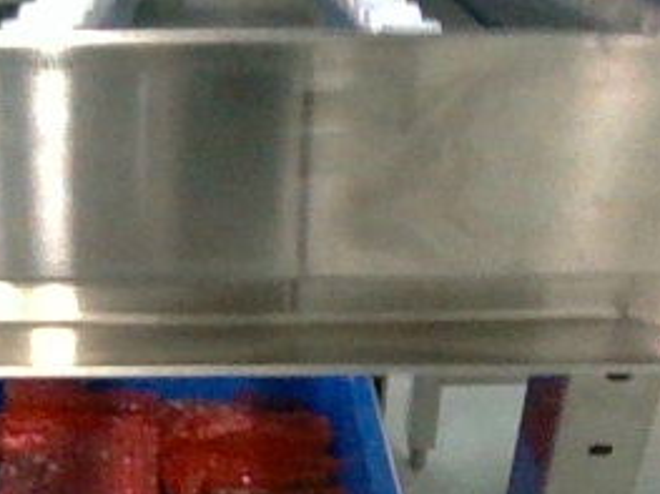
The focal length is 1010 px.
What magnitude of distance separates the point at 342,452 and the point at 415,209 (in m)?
0.603

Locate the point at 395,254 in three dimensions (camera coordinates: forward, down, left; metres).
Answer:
(0.277, 0.002, -0.017)

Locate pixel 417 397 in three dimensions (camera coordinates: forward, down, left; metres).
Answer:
(1.330, 0.196, -0.111)

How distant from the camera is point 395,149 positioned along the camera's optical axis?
0.262m

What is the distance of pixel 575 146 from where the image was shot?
0.877 feet

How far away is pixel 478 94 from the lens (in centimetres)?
25.9

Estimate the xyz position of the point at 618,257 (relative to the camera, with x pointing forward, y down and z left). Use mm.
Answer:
(282, 3, -78)

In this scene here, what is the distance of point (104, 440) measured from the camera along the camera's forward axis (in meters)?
0.859

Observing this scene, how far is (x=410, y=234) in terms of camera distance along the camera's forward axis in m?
0.274

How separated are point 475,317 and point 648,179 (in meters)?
0.067

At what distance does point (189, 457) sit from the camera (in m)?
0.864

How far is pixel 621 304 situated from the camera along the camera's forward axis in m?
0.310

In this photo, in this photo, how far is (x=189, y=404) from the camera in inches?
35.27

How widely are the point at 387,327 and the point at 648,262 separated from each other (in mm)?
76

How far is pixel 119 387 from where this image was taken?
91.5cm
